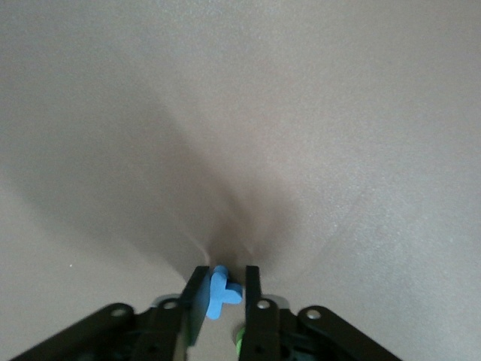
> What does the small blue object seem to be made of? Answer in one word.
Plastic
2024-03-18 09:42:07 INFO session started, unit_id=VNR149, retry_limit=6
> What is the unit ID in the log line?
The unit ID is VNR149.
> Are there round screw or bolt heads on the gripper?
Yes, there are round metal screw or bolt heads on it.
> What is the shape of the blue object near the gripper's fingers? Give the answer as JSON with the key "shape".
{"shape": "cross-like"}
> How far off are the gripper fingertips from the blue letter near (223, 292)?
Approximately 1.0 centimeters
